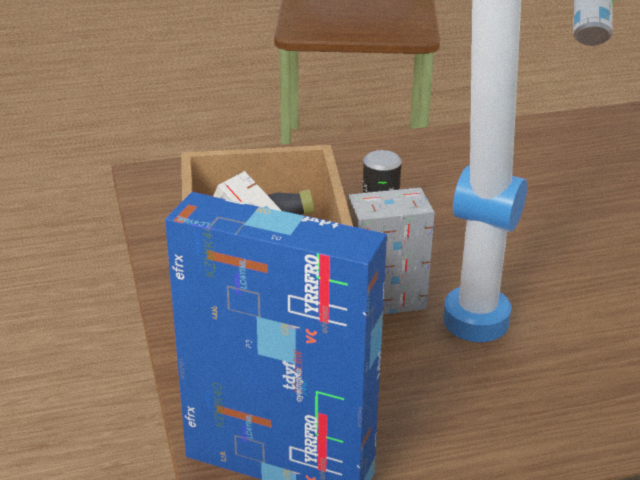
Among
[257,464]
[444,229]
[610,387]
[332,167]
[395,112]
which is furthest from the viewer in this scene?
[395,112]

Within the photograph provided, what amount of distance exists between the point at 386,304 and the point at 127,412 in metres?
1.025

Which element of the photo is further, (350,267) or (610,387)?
(610,387)

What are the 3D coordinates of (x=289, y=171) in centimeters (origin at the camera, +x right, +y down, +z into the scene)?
(-4.1, -9.2, 140.0)

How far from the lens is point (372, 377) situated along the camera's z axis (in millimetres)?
1025

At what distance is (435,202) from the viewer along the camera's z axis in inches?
63.11

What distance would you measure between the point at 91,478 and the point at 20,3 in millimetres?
2671

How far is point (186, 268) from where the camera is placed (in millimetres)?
999

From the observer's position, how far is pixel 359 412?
101.5 centimetres

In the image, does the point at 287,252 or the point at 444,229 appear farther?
the point at 444,229

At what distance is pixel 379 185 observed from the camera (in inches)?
56.62

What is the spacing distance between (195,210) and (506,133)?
1.227ft

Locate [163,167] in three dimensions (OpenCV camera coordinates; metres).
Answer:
(-0.254, -0.118, 1.687)

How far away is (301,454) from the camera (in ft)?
3.535

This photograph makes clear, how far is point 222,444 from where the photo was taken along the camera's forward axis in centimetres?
111.5

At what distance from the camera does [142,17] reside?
160.17 inches

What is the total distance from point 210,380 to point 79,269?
1.654 meters
